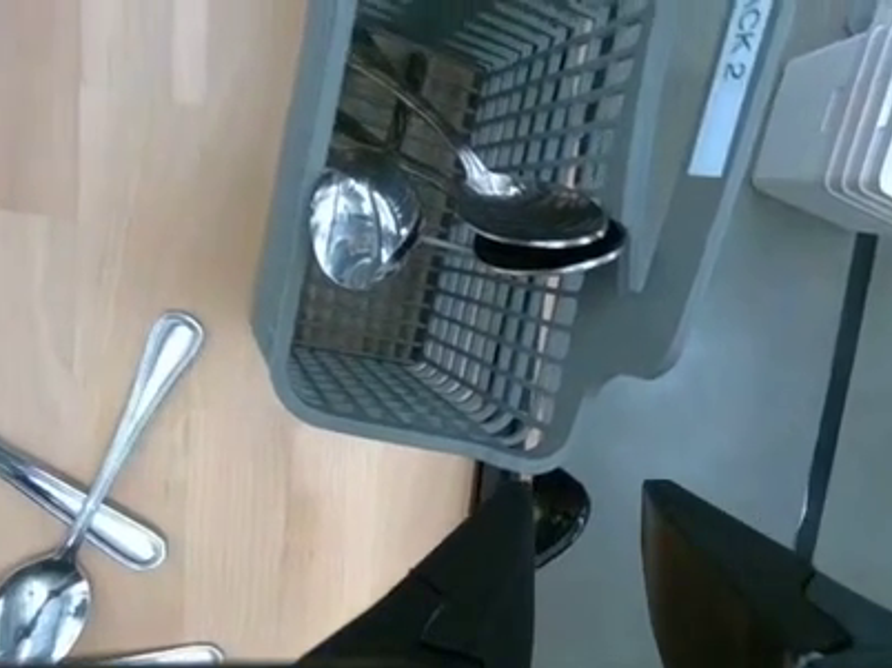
Q: With a left-right mirroring error, which side of the gripper would the handle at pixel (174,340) show up on in the camera image, left or right?
A: Right.
Q: Which image half, right or left, should the arm drop a lid in so it shares a side with the handle?
A: Left.
